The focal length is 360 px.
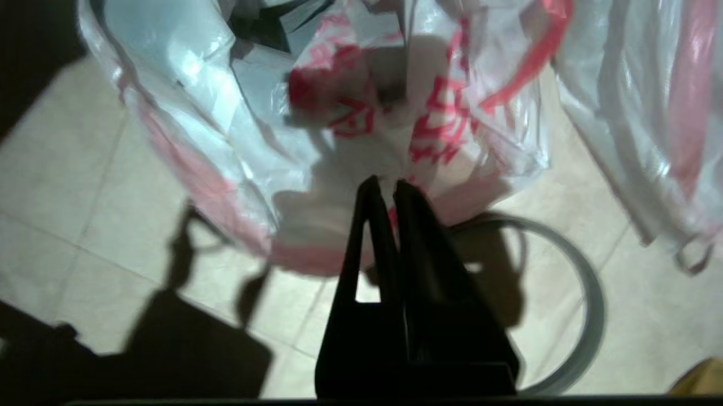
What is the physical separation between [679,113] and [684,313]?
0.986ft

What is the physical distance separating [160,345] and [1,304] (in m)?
0.21

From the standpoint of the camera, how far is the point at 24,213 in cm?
44.1

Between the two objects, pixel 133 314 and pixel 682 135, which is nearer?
pixel 682 135

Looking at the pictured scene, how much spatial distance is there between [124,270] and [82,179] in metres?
0.12

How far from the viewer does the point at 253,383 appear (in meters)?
0.47

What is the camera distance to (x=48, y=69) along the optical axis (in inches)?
16.32

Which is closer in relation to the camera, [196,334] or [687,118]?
[687,118]

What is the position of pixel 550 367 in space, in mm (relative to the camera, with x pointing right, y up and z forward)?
(243, -214, 468)

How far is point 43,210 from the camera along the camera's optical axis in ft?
1.44

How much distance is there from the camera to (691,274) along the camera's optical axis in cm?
44.6

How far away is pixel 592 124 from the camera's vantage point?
15.94 inches

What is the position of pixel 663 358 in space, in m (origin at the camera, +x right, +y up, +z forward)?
(0.387, -0.200, 0.462)

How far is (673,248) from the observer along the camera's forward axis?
1.313 ft

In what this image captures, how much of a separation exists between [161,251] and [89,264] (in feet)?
0.31

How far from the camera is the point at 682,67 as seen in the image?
288mm
